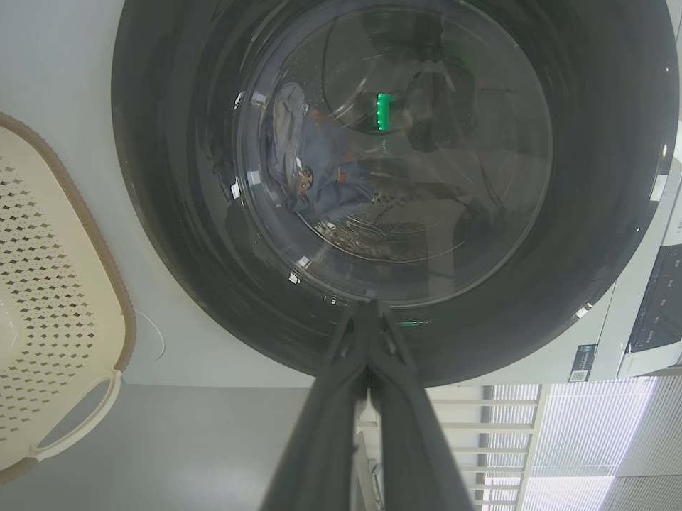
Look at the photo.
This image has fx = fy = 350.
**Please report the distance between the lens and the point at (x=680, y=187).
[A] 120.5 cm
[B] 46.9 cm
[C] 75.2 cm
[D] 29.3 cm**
D

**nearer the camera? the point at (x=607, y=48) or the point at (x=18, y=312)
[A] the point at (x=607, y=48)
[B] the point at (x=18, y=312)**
A

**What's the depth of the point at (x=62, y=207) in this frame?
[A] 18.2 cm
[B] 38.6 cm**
B

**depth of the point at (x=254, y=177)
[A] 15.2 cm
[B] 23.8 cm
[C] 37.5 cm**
C

